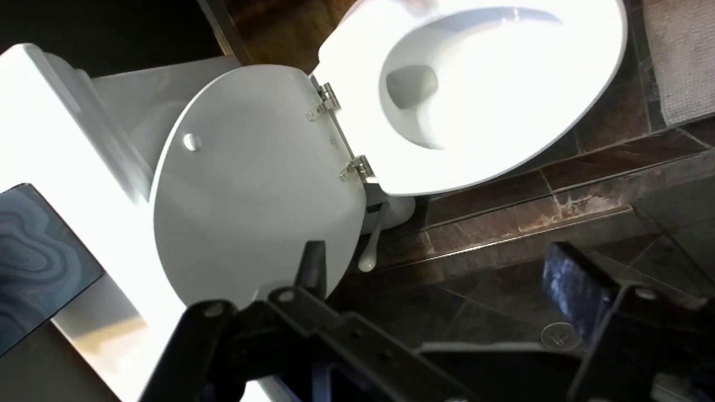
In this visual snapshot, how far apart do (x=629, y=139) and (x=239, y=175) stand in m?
0.941

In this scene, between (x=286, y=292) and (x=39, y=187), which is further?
(x=39, y=187)

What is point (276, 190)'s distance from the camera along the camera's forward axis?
54.9 cm

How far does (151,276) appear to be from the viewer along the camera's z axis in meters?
0.415

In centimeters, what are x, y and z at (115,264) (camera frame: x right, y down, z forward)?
(-25.0, 6.2, 41.9)

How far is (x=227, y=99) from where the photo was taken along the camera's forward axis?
19.90 inches

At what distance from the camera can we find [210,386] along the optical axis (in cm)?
8.4

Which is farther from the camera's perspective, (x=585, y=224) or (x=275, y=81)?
(x=585, y=224)

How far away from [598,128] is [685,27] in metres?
0.254

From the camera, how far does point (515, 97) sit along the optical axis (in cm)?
72.4

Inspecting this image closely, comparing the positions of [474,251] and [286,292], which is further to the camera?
[474,251]

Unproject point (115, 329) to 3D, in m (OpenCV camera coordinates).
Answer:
(-0.277, 0.144, 0.465)

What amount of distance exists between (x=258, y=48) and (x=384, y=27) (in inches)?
21.85

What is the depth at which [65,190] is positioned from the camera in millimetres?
391

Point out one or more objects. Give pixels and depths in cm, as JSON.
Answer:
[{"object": "upright toilet lid", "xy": [251, 185], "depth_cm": 50.8}]

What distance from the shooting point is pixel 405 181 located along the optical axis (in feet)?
2.462

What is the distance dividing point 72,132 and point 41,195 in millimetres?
82

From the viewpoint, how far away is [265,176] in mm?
535
